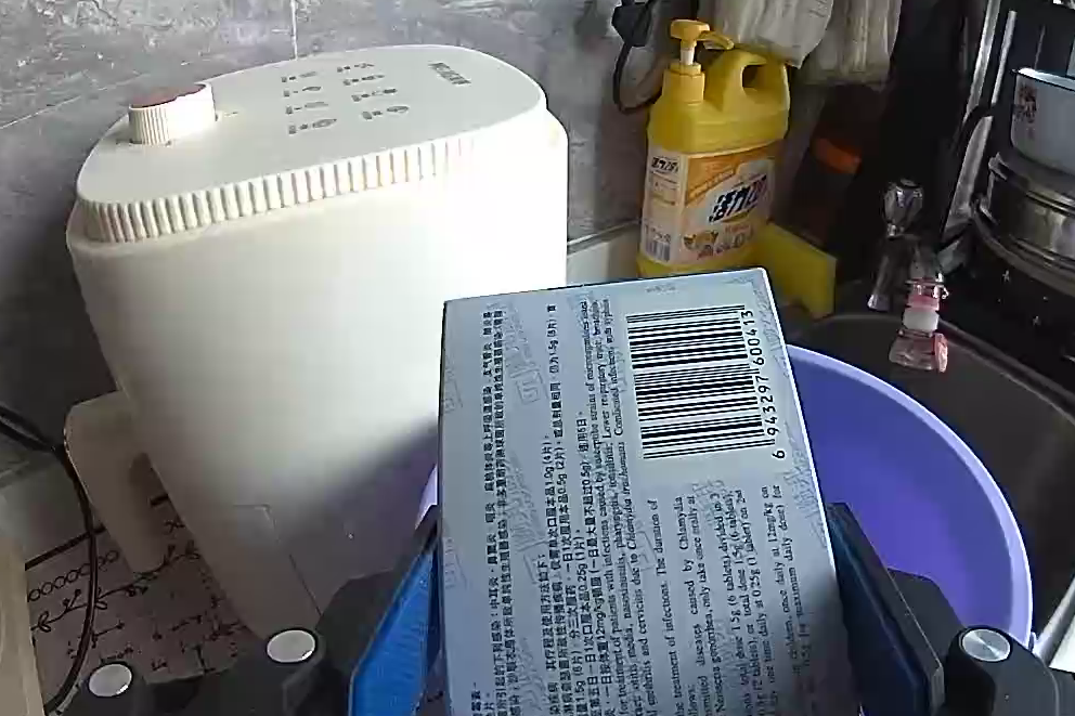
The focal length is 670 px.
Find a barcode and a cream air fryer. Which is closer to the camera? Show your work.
Barcode: at (704, 399), depth: about 11.2 cm
Cream air fryer: at (271, 237), depth: about 16.8 cm
Compare the depths: 11.2 < 16.8
Closer: barcode
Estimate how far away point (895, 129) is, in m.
0.612
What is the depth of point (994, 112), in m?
0.587
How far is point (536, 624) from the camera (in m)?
0.092
